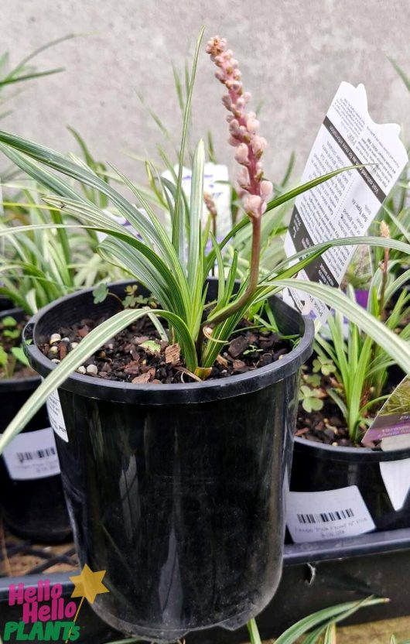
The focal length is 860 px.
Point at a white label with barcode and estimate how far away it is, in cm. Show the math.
Position in the image: (327, 515)
Opposite edges: (287, 517), (369, 512)
Apparent size = √((369 - 287)² + (517 - 512)²) = 82 px
Physical size ≈ 5.5 cm
Distance from the camera = focal length × physical size / apparent size = 860 × 5.5 / 82 = 57.7 cm
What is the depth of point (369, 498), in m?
0.567
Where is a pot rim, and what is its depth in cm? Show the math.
Position in the image: (173, 388)
Opposite edges: (32, 363), (298, 368)
Apparent size = √((298 - 32)² + (368 - 363)²) = 266 px
Physical size ≈ 13.6 cm
Distance from the camera = focal length × physical size / apparent size = 860 × 13.6 / 266 = 44.0 cm
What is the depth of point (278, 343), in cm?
51.1
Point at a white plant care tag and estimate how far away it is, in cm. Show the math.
Position in the image: (342, 191)
Opposite edges: (305, 312), (363, 87)
Apparent size = √((363 - 305)² + (312 - 87)²) = 232 px
Physical size ≈ 13.3 cm
Distance from the camera = focal length × physical size / apparent size = 860 × 13.3 / 232 = 49.3 cm
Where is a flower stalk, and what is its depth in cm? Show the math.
Position in the image: (244, 156)
Opposite edges: (223, 38), (248, 300)
Apparent size = √((248 - 223)² + (300 - 38)²) = 263 px
Physical size ≈ 11.7 cm
Distance from the camera = focal length × physical size / apparent size = 860 × 11.7 / 263 = 38.3 cm
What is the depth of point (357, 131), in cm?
48.2
